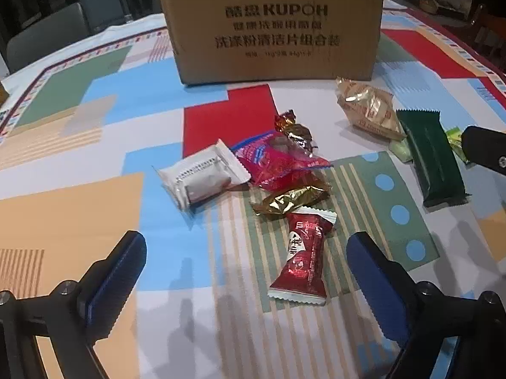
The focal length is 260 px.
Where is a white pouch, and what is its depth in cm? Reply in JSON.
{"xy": [202, 174], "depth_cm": 18.6}
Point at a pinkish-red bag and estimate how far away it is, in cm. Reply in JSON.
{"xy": [278, 161], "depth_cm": 18.0}
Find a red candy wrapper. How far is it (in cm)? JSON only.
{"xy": [302, 255], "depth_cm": 14.7}
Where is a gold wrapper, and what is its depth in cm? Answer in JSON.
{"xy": [291, 198], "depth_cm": 17.5}
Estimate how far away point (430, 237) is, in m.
0.156
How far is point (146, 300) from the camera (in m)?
0.151
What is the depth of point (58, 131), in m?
0.293
